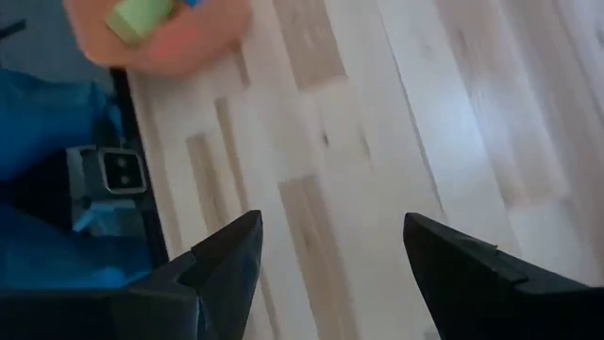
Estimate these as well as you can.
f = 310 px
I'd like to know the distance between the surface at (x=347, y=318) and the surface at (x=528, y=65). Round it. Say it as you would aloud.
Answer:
twenty-five centimetres
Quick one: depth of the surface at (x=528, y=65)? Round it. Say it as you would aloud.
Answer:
twenty-three centimetres
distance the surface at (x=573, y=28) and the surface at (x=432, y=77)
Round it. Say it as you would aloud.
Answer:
ten centimetres
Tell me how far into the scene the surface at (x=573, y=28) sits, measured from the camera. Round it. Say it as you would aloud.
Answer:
twenty-two centimetres
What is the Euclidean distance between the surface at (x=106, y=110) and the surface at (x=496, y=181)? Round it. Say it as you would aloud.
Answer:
thirty-eight centimetres
